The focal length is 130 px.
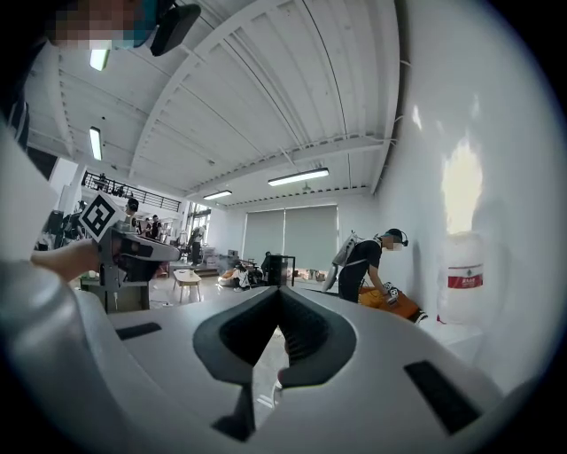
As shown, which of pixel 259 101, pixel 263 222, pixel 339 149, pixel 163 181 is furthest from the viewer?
pixel 263 222

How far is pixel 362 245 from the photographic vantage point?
53.49 inches

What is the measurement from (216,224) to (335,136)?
5890 millimetres

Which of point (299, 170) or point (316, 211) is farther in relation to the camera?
point (316, 211)

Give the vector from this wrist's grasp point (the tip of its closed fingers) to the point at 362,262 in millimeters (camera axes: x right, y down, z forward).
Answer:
(929, 416, 1242)

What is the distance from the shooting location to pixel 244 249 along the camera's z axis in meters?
5.07

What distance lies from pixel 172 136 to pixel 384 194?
4267 millimetres

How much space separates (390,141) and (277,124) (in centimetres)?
163.5

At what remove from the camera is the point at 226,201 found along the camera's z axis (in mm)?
5147

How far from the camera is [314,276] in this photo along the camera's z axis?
3619 mm

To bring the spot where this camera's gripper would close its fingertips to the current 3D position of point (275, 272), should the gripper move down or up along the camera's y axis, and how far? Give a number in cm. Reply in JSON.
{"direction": "down", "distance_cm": 126.5}

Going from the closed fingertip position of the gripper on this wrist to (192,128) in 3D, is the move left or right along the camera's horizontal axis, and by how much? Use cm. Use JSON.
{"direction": "left", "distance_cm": 138.1}

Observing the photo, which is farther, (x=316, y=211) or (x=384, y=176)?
(x=316, y=211)

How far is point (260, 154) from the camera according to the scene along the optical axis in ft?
7.66

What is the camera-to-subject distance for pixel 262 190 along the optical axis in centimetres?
400.4

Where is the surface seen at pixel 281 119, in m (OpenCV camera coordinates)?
(-0.008, -1.375, 1.530)

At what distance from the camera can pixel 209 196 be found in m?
3.61

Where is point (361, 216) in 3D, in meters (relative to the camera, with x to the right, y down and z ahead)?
(2.175, -0.136, 3.306)

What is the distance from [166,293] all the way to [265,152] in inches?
144.15

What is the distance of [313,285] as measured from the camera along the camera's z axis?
355.9 cm

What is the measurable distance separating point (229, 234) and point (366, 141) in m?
5.44

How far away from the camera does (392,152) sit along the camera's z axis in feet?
5.38

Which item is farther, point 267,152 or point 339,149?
point 267,152

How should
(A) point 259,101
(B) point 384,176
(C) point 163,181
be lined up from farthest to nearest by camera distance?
(C) point 163,181 → (B) point 384,176 → (A) point 259,101

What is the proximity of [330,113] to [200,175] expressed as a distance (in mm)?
3157

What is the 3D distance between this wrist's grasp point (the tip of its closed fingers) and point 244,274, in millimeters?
3581

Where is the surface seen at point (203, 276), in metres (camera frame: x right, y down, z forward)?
(-2.753, 1.909, 4.089)
